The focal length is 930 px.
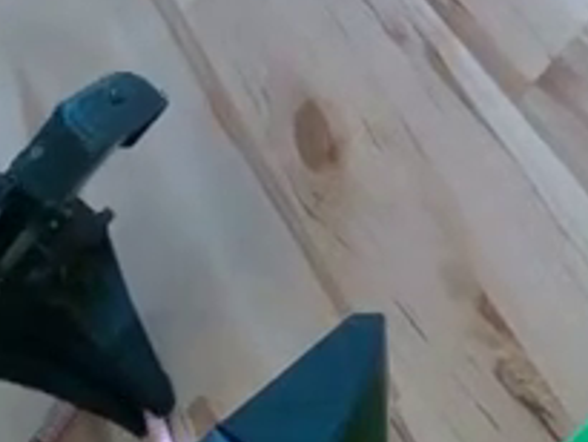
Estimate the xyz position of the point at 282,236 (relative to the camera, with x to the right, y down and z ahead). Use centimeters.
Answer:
(-0.3, 0.6, 35.0)

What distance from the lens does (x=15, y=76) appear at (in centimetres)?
52.4

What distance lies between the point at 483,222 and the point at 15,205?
0.524ft

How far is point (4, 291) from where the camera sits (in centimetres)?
34.4

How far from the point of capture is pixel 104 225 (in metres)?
0.363

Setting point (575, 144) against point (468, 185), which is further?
point (468, 185)

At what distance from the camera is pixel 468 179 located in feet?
0.953

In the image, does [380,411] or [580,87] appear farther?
[580,87]

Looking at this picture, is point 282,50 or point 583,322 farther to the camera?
point 282,50

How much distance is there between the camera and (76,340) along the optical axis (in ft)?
1.193

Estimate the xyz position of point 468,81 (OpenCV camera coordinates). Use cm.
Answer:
(5.7, -4.5, 29.7)

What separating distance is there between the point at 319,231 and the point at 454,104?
0.226ft

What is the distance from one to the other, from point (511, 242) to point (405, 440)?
0.071 metres

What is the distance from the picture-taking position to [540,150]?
0.273 m

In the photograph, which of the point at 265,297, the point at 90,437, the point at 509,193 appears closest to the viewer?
the point at 509,193

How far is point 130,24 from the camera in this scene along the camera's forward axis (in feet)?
1.482

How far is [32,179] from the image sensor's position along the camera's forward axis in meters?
0.332

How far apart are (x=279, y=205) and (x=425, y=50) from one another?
0.269 ft

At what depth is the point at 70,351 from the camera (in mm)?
366

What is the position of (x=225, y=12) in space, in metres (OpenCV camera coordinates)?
(-0.027, -0.087, 0.399)

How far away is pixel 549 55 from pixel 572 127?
0.026 meters

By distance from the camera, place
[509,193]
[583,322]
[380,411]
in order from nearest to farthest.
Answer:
1. [380,411]
2. [583,322]
3. [509,193]
